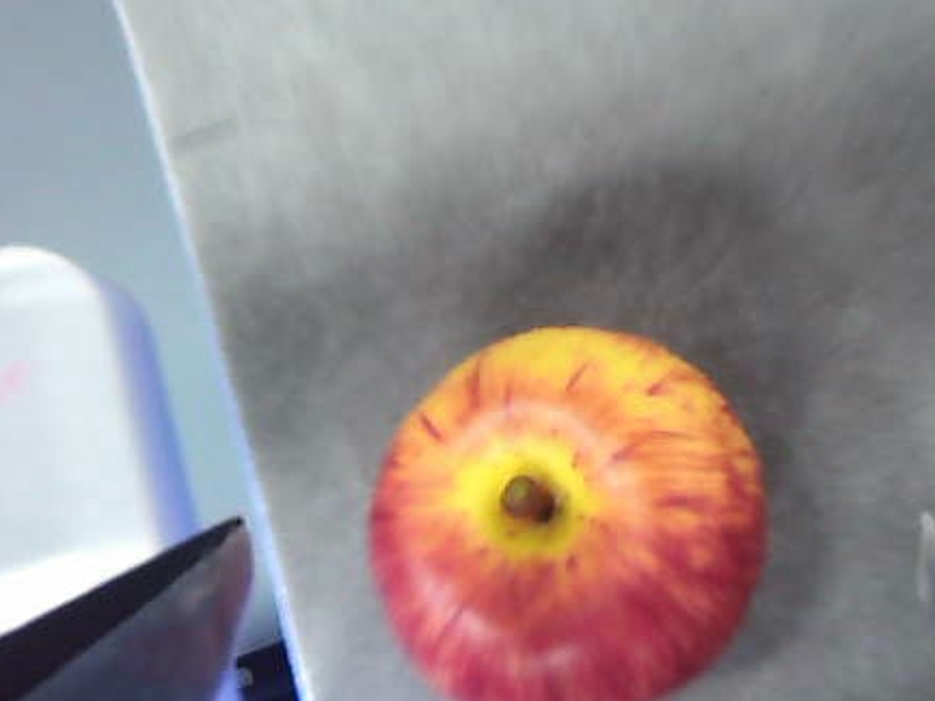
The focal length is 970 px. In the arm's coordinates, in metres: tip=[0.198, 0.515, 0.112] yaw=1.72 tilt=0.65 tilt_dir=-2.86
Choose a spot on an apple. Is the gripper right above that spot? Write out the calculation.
Apple: pixel (568, 525)
Spot straight below the gripper: (609, 554)
Offset right in the picture ~ -0.006 m
Offset up in the picture ~ 0.005 m
Picture right, in the arm's axes = (cos(yaw), sin(yaw)) = (cos(1.72), sin(1.72)) = (-0.149, 0.989)
Picture up, in the arm's axes = (-sin(yaw), cos(yaw)) = (-0.989, -0.149)
Move = offset right * picture right + offset up * picture up = -0.006 * (-0.149, 0.989) + 0.005 * (-0.989, -0.149) = (-0.004, -0.007) m
Goal = tip + move = (0.198, 0.515) + (-0.004, -0.007) = (0.194, 0.508) m
Distance to move = sqrt((-0.004)**2 + (-0.007)**2) = 0.008 m
Lined up (within 0.02 m)? 0.008 < 0.02, so yes
